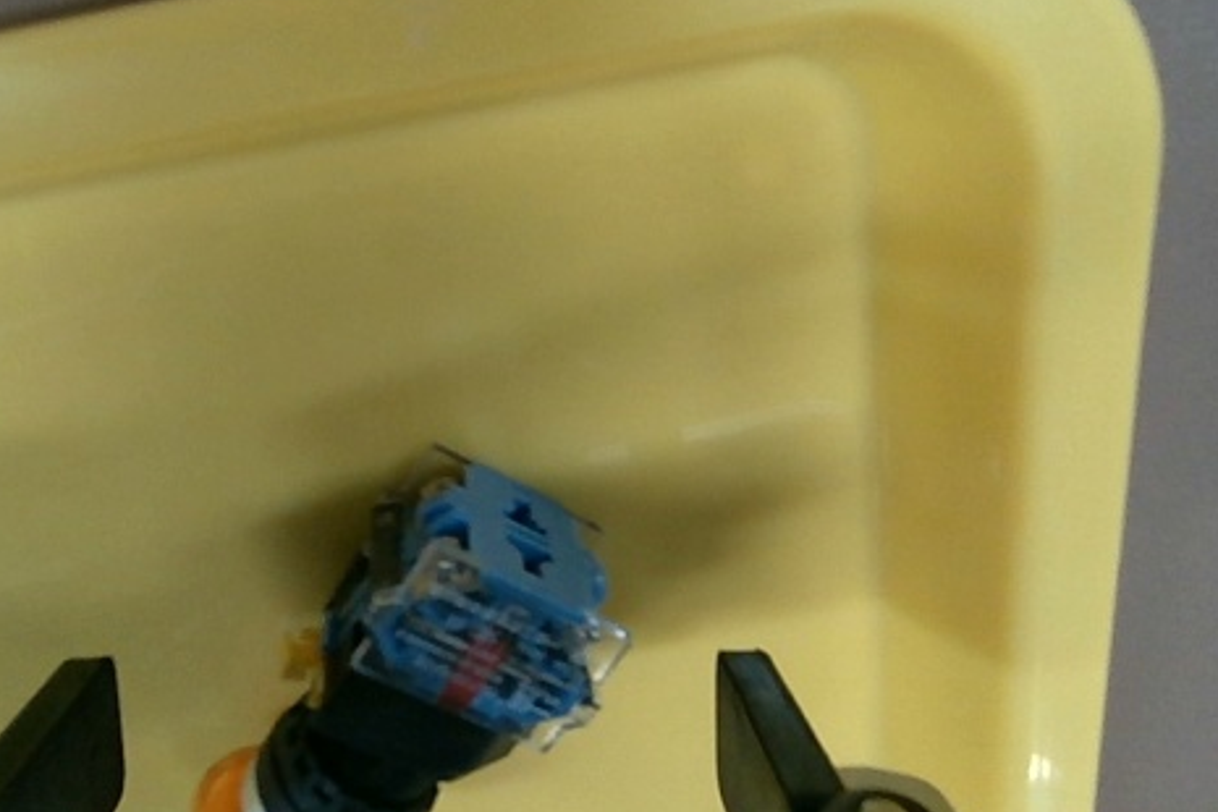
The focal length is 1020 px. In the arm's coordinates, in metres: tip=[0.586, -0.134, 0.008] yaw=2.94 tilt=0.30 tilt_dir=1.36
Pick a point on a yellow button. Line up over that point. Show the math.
Yellow button: at (428, 692)
Spot straight below the gripper: (418, 671)
Offset right in the picture ≈ 0.002 m
Offset up in the picture ≈ 0.013 m (measured in the arm's xy plane; from this camera angle, the point appears below the landing spot)
Picture right, in the arm's axes = (cos(yaw), sin(yaw)) = (cos(2.94), sin(2.94)) = (-0.980, 0.200)
Picture up, in the arm's axes = (-sin(yaw), cos(yaw)) = (-0.200, -0.980)
Move = offset right · picture right + offset up · picture up = 0.002 · (-0.980, 0.200) + 0.013 · (-0.200, -0.980) = (-0.005, -0.012) m
Goal = tip + move = (0.586, -0.134) + (-0.005, -0.012) = (0.581, -0.146) m
Distance to move = √((-0.005)² + (-0.012)²) = 0.013 m
Lined up before moving (within 0.02 m)? 0.013 < 0.02, so yes
